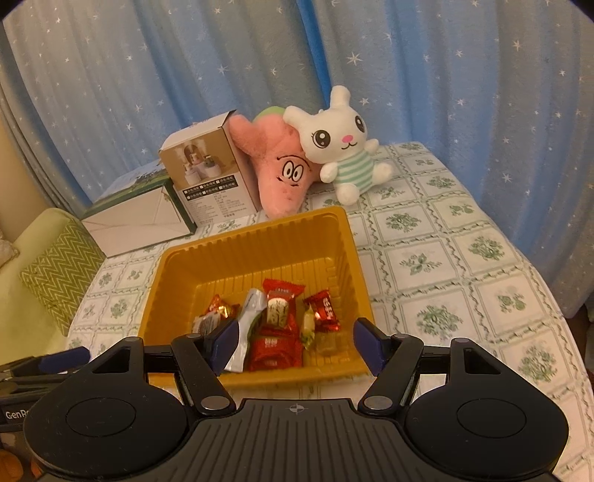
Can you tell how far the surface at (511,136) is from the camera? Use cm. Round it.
It's 50 cm away.
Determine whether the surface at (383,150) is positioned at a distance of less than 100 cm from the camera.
Yes
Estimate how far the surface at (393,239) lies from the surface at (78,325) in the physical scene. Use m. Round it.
0.61 m
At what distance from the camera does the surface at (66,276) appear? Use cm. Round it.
That's 90 cm.
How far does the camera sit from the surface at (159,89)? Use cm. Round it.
Close to 65 cm.
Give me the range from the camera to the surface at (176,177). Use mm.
That's 468 mm.
